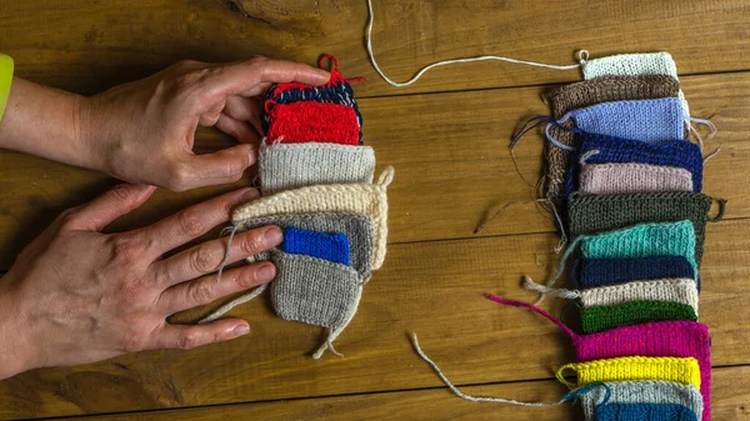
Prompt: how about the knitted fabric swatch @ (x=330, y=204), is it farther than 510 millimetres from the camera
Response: yes

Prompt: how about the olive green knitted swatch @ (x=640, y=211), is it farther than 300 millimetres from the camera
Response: yes

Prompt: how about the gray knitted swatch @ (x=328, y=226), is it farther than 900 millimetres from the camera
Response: no

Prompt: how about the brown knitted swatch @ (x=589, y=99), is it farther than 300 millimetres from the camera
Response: yes

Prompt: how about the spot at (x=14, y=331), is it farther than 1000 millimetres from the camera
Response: no

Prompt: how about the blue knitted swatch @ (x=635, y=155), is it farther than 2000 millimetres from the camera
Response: no

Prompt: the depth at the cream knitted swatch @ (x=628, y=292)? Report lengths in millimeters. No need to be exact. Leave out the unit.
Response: 658

